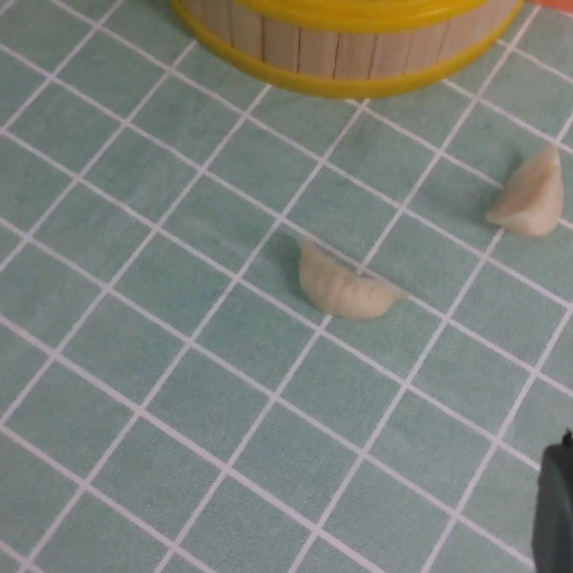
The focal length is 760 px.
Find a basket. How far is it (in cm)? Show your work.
Location: (355, 50)
Opposite edges: (208, 49), (487, 49)
Size in pixels = 487 - 208 = 279 px
Actual size: about 15.0 cm
Distance from the camera = focal length * actual size / size in pixels = 760 * 15.0 / 279 = 40.9 cm
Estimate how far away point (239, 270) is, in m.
0.38
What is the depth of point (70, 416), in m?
0.35
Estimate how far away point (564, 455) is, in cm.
10.3
